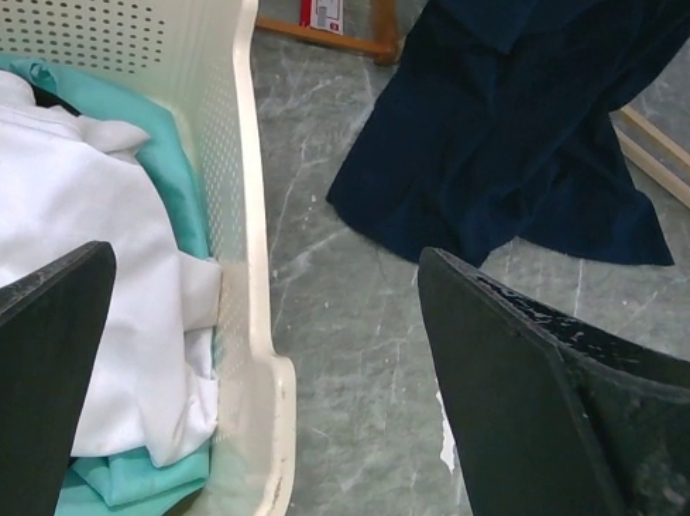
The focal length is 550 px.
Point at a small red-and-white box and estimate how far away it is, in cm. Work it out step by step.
Pixel: (322, 3)
Endpoints: (301, 5), (342, 7)
Span in the image = sqrt((342 - 301)^2 + (7 - 5)^2) = 41 px
True span ≈ 4.5 cm
Depth = focal length * true span / span in the image = 550 * 4.5 / 41 = 60.4 cm
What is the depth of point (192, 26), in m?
0.415
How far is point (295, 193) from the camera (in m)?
0.496
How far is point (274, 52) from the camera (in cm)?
57.5
